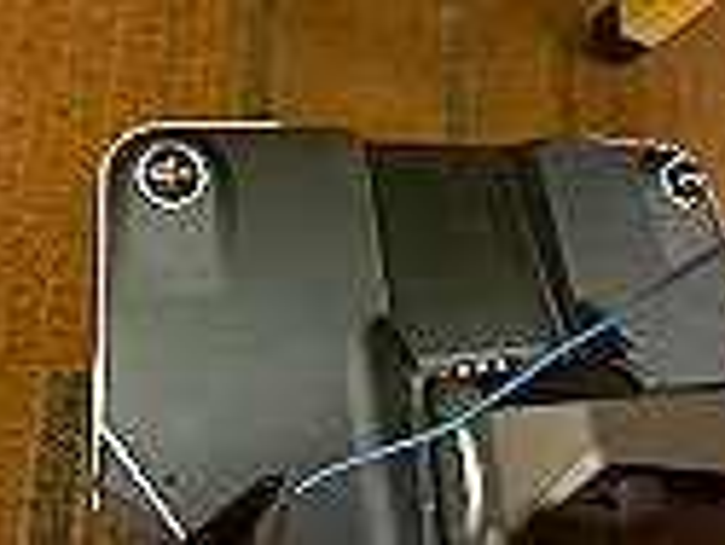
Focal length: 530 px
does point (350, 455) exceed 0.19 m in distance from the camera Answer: Yes
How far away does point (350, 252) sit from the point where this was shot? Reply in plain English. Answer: Depth: 0.457 m.
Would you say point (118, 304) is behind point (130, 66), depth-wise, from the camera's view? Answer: No
